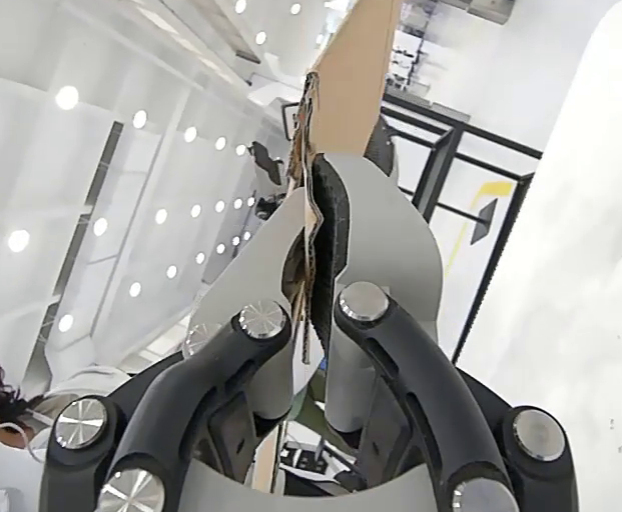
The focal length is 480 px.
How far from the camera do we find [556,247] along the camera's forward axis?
1.711 ft

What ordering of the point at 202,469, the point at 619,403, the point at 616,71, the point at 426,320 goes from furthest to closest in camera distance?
the point at 616,71, the point at 619,403, the point at 426,320, the point at 202,469

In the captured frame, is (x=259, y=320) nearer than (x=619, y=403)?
Yes

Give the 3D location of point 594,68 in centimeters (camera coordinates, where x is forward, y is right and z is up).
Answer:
(56.5, 35.6, 23.0)

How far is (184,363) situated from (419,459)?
4.0cm

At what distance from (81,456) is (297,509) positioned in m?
0.034

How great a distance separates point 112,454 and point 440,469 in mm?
48

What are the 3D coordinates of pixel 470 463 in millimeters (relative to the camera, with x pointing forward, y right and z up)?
(67, 21, -28)

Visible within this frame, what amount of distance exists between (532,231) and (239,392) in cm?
60.1

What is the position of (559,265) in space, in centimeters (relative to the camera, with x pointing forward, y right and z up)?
(50.3, 25.8, -1.6)

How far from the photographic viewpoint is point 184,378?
0.080 meters

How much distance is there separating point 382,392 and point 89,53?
184.58 inches

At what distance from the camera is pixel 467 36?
4.536m

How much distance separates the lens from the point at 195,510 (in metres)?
0.065

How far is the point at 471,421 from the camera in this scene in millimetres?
72

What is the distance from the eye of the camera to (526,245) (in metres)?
0.614

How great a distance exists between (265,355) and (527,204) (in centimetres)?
64.7

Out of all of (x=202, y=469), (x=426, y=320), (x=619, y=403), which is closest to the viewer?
(x=202, y=469)

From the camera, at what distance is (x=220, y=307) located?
9.7 centimetres

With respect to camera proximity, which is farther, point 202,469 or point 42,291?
point 42,291

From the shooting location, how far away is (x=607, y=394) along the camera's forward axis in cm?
36.3

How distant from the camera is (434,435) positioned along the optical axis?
0.232ft
